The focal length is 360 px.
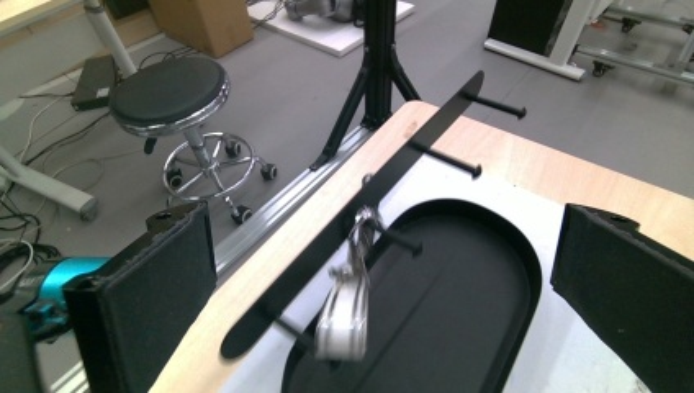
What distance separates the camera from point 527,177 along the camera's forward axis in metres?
0.473

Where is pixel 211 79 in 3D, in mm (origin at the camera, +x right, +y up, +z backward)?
(-379, 329, -993)

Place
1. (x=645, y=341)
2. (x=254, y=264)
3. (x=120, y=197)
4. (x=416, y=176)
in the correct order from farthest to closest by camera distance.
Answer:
1. (x=120, y=197)
2. (x=416, y=176)
3. (x=254, y=264)
4. (x=645, y=341)

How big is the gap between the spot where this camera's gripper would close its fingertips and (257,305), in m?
0.075

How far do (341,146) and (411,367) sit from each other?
3.917ft

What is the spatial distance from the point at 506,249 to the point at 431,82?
150.7cm

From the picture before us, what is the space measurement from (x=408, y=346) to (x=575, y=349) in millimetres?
148

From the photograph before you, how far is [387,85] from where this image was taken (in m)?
1.373

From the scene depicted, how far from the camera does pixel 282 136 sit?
60.65 inches

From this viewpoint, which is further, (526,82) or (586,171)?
(526,82)

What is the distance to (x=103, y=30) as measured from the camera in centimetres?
144.0

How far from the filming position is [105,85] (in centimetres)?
177.8

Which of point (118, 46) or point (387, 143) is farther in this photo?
point (118, 46)

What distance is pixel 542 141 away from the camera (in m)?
1.427

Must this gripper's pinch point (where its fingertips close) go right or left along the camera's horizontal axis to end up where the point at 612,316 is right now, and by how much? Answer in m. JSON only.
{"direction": "right", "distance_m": 0.049}

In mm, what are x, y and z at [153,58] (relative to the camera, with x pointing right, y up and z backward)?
(-1138, 812, -2067)

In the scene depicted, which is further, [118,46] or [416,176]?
[118,46]

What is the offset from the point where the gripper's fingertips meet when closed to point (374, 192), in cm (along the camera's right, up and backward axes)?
(0.5, 1.0, -8.5)

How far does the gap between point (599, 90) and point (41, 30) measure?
2.346 m

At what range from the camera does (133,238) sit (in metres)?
1.209

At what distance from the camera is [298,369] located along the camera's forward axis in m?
0.303

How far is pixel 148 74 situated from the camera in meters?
1.028

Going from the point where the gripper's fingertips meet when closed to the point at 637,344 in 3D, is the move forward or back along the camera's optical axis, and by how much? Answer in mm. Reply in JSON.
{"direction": "back", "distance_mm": 42}

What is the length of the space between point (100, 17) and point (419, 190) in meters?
1.614

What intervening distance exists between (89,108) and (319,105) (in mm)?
1129

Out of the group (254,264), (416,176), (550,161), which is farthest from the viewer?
(550,161)

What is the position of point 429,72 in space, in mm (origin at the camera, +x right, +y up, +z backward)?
(416, 626, -1793)
